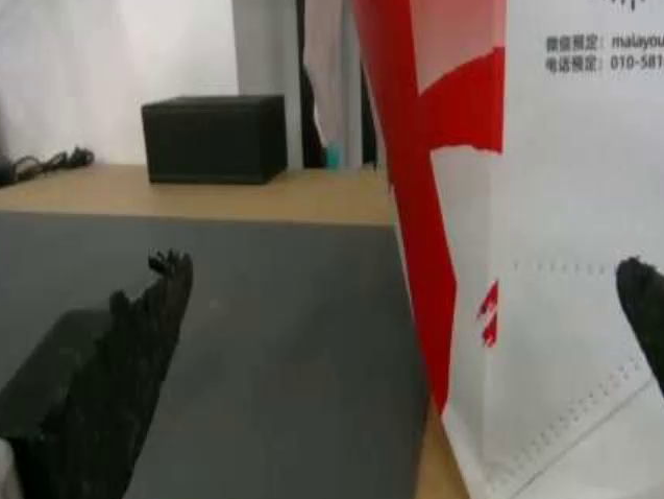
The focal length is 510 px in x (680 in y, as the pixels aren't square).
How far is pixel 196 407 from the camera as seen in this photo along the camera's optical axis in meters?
0.36

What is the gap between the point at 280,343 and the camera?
0.42 m

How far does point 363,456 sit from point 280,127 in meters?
0.62

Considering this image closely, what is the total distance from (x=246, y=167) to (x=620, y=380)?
0.65 metres

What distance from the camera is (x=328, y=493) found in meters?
0.29

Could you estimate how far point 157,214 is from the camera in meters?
0.72

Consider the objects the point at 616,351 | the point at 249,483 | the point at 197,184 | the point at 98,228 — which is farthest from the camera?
the point at 197,184

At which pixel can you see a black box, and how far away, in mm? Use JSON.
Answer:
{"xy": [214, 140], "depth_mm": 807}

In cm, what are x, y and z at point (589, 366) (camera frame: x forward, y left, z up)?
(22.7, -12.0, -4.1)

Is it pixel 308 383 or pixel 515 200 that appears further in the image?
pixel 308 383

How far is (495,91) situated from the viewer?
217 millimetres

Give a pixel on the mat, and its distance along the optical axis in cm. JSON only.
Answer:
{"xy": [255, 365], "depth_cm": 39.6}

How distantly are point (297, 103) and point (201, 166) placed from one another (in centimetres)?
36.4

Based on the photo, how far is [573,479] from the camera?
0.779ft

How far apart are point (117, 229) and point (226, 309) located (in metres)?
0.28

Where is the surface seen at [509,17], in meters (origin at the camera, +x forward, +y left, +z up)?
(0.208, -0.074, 0.072)

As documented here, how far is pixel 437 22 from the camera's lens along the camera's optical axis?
0.22 m

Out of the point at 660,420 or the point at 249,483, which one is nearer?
the point at 660,420

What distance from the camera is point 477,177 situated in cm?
22.6
